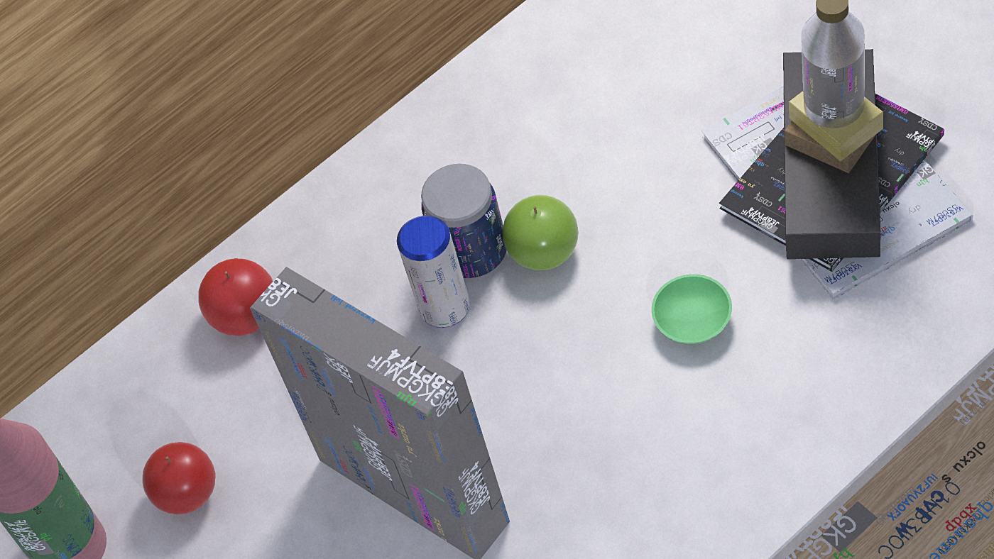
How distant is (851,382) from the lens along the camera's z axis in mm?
2068

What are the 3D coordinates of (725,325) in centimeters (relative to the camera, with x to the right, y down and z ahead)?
(22.6, 4.5, 209.5)

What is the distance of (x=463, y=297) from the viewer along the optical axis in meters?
2.145

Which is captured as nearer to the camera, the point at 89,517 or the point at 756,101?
the point at 89,517

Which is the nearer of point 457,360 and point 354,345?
point 354,345

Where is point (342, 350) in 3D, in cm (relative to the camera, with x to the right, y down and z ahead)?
(-13.3, 6.1, 182.5)

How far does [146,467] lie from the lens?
2064mm

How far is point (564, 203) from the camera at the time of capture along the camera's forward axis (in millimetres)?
2164

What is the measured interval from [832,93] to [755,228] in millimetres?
190

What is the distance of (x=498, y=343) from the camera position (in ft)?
7.051

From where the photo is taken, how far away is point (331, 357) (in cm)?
182.4

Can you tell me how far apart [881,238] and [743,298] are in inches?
5.99

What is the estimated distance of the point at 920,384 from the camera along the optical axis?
6.743ft

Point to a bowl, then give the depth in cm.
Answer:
[691, 308], 213.4 cm

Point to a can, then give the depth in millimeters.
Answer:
(433, 271), 2077 millimeters

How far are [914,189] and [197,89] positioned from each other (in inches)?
36.32

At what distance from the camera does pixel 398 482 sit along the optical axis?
1.986m

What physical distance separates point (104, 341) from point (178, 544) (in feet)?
0.855
